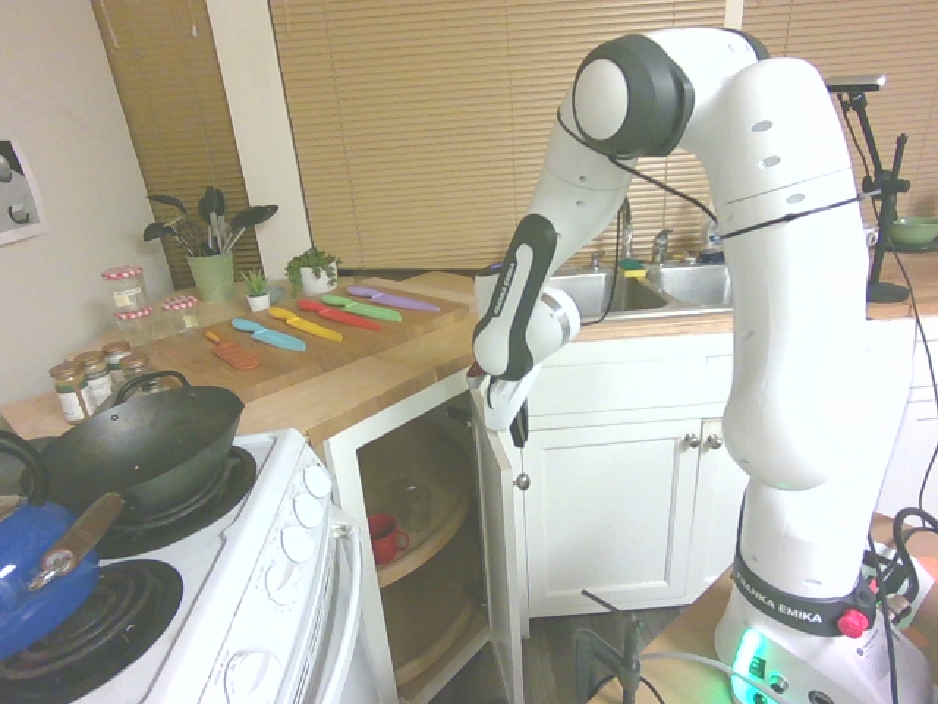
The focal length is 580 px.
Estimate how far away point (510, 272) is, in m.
0.753
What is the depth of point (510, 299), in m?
0.768
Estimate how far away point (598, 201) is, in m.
0.689
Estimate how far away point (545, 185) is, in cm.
71.0
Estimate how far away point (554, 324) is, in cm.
84.5
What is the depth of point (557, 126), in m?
0.675
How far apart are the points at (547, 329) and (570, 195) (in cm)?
21.1
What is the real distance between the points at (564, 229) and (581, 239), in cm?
2.8
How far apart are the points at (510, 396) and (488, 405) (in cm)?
5.7
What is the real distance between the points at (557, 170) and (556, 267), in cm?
11.7
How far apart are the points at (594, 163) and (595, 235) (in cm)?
10.2
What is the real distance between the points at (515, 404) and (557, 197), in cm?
40.3
